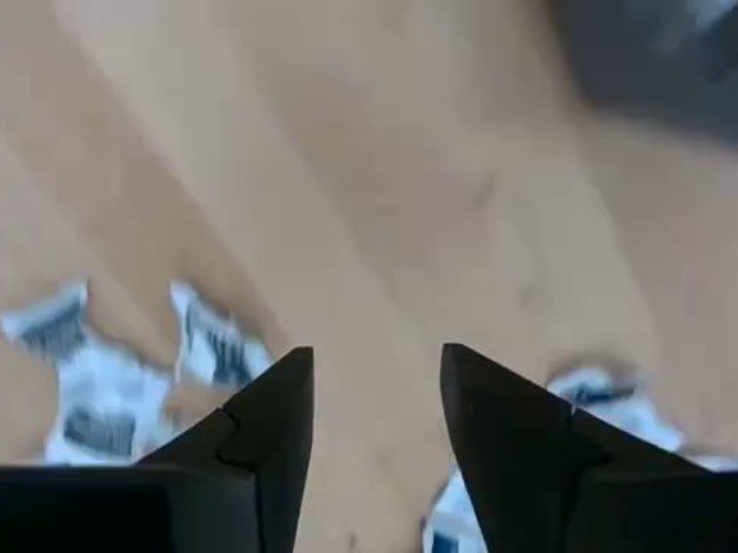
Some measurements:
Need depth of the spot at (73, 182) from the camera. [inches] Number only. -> 7.0
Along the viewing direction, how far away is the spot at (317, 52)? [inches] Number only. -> 7.0
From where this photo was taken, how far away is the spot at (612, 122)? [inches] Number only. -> 7.8
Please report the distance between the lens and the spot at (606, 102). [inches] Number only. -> 7.6
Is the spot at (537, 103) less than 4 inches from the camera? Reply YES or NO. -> NO
